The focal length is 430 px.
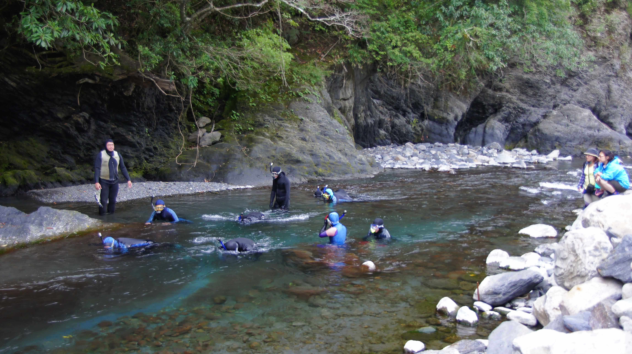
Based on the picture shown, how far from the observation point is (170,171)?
1447 centimetres

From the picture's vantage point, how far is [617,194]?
6793 millimetres

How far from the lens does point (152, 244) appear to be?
734 cm

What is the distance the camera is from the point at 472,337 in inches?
166

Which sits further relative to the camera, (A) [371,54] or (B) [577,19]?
(B) [577,19]

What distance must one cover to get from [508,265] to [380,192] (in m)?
6.84

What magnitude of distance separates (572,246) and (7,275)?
23.6ft

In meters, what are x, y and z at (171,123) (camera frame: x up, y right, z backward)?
(2.06, -5.55, -16.38)

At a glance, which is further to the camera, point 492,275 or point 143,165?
point 143,165

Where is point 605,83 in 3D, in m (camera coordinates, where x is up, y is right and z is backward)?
(6.24, 19.33, -28.39)

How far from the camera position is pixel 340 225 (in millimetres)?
7559

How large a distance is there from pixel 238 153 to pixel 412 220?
25.0ft

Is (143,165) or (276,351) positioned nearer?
(276,351)

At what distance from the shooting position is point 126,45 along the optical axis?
11.1 meters

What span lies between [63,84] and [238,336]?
40.3 ft

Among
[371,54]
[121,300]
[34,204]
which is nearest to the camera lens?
[121,300]

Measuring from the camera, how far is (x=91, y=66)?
12242 millimetres

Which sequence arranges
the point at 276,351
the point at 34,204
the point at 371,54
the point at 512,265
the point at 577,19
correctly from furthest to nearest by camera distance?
the point at 577,19 > the point at 371,54 > the point at 34,204 > the point at 512,265 > the point at 276,351

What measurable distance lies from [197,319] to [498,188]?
1130 centimetres

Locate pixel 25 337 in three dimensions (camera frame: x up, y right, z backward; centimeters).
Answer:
(-162, -293, -429)

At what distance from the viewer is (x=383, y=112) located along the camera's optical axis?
26.2 meters

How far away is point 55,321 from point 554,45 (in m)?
22.9

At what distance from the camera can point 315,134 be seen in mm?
16859
